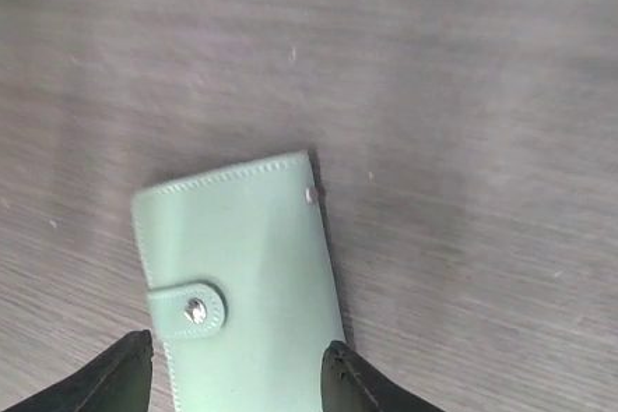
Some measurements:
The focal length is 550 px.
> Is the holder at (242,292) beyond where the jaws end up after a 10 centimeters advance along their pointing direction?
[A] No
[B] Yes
A
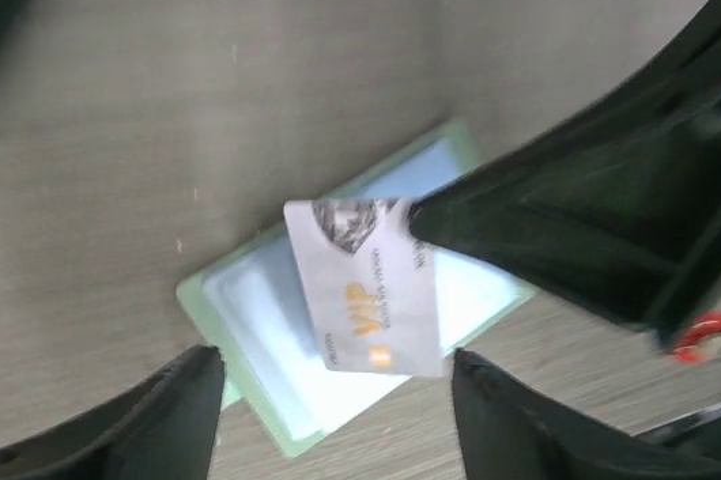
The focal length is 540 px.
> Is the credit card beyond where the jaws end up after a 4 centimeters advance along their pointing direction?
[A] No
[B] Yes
B
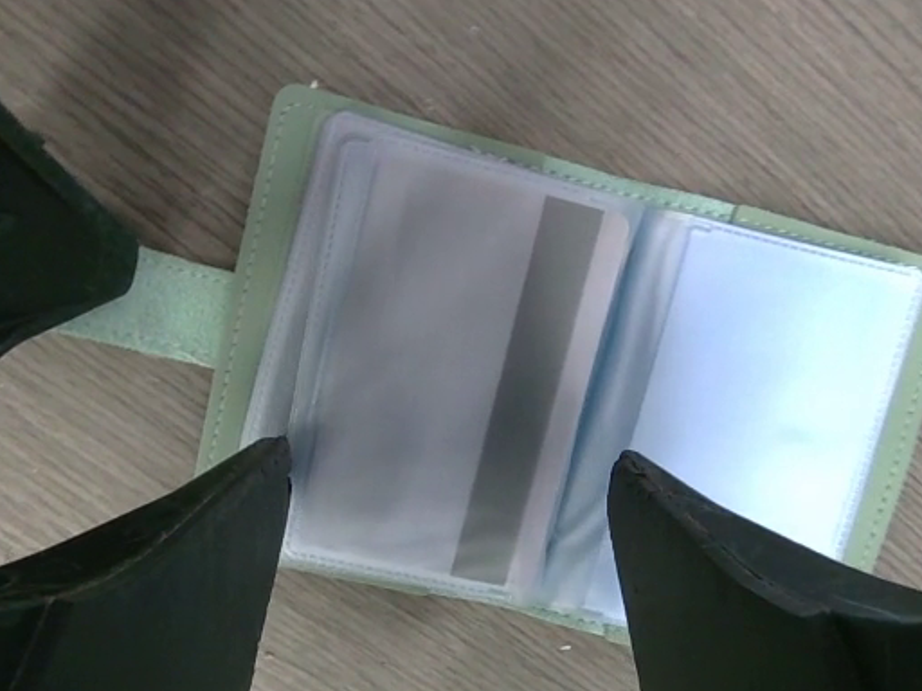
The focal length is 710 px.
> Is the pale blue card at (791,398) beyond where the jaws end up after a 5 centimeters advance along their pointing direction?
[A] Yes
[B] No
B
